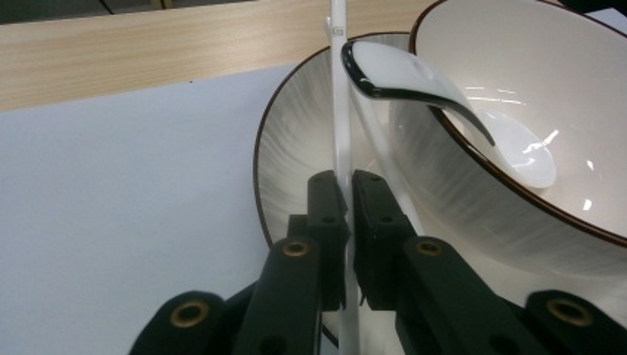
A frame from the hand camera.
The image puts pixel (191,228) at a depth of 5 inches.
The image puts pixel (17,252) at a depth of 5 inches.
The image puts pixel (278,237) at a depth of 4 inches.
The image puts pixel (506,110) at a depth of 6 inches.
